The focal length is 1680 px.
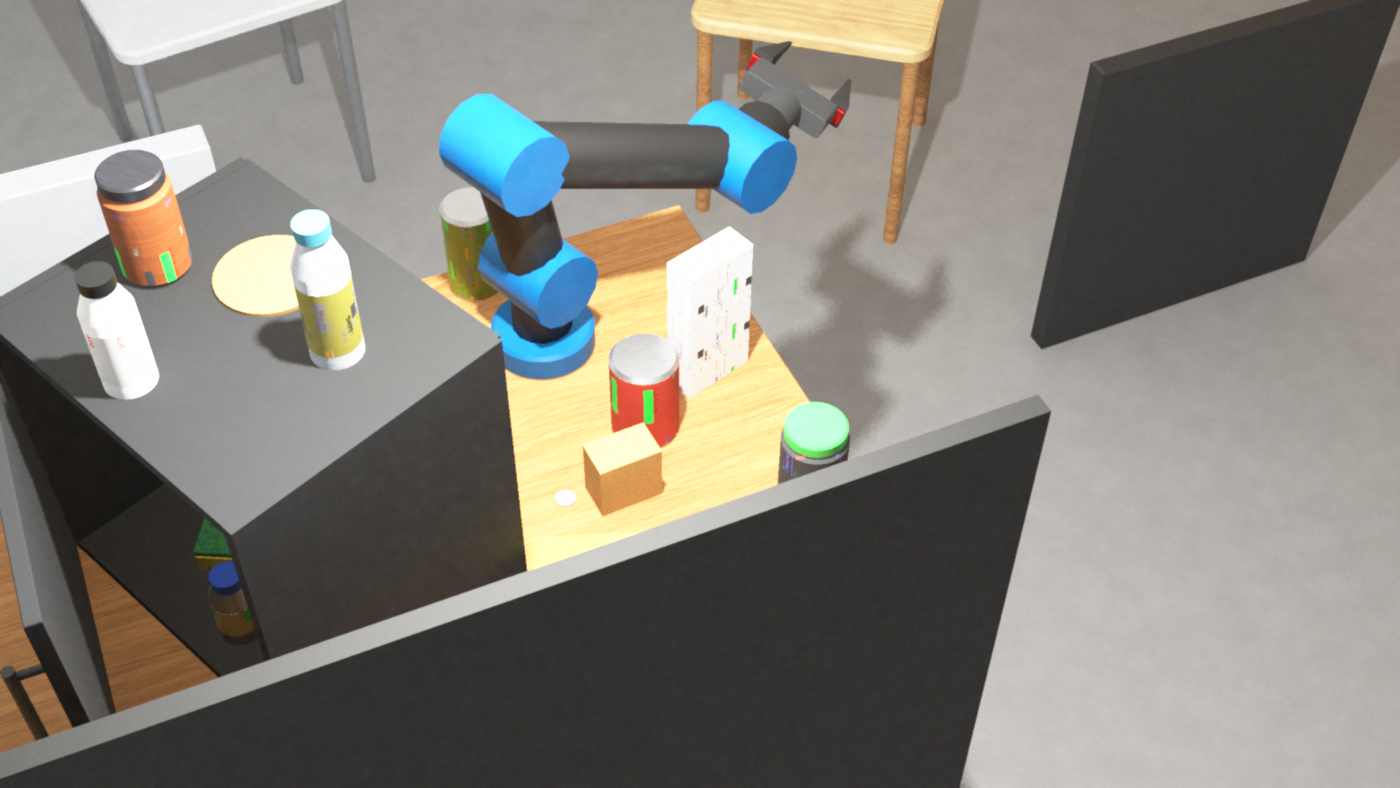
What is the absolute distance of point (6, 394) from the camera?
1.49m

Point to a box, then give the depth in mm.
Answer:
(622, 469), 1700 mm

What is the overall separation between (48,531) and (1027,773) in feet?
5.07

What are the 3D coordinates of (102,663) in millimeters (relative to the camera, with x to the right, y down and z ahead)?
(-565, 255, 1588)

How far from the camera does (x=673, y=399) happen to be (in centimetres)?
176.2

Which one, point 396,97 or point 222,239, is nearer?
point 222,239

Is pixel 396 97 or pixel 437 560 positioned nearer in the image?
pixel 437 560

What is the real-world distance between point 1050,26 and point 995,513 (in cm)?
259.5

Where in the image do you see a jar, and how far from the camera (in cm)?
(142, 217), 142.6 cm

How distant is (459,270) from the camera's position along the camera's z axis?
1.92 metres

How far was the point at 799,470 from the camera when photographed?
1.67m

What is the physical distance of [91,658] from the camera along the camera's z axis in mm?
1506

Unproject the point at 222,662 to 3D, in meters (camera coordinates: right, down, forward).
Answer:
(-0.455, 0.256, 1.599)

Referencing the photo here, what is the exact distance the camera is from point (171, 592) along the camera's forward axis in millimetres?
1654

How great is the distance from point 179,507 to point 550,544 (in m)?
0.39

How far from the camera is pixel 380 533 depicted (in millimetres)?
1457

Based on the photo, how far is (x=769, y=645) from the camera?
4.710 ft

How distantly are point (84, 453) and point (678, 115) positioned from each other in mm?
2113

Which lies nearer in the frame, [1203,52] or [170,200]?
[170,200]
